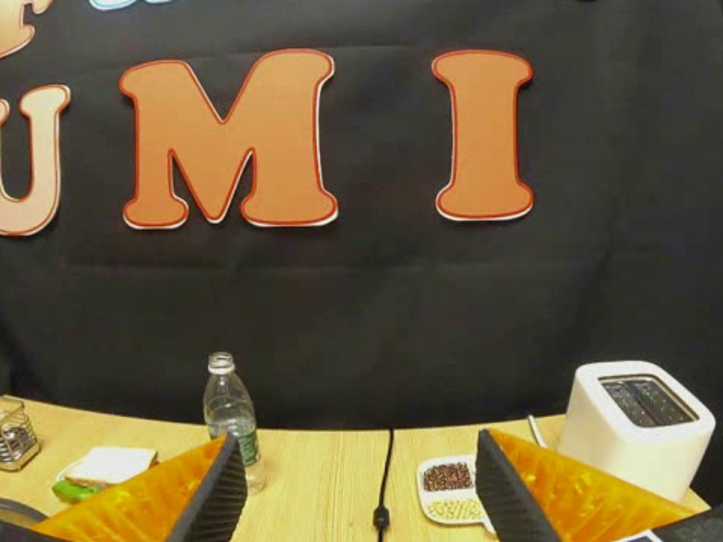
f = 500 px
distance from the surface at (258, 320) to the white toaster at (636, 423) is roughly 570 mm
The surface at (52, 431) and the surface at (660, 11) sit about 1393 mm from each other.
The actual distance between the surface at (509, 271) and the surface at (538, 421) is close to 273 mm.
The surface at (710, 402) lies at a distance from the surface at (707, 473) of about 183 mm.
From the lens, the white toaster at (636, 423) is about 389 mm away.
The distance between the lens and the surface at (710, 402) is 764 mm.
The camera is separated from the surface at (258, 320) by 761 mm.
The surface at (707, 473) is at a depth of 732 mm.
